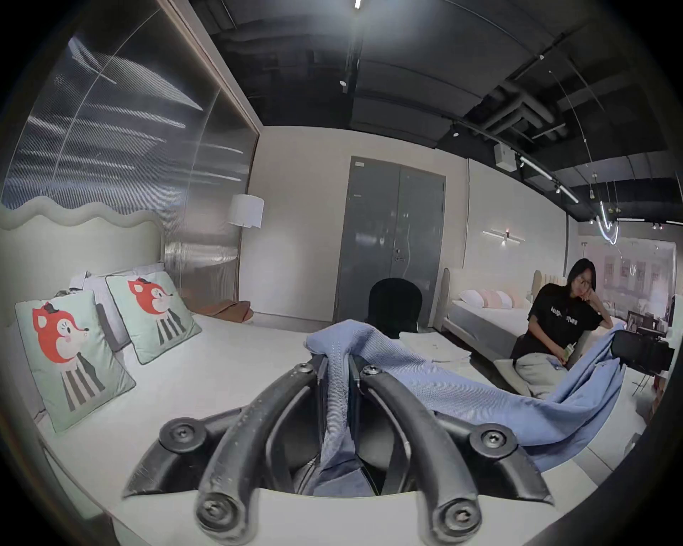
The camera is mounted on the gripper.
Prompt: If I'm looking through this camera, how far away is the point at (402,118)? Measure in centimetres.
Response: 202 cm from the camera.

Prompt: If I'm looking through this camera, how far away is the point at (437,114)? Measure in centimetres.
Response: 174 cm from the camera.

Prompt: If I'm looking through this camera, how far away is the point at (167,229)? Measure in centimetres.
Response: 115 cm from the camera.

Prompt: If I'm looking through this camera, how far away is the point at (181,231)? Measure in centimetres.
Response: 133 cm from the camera.

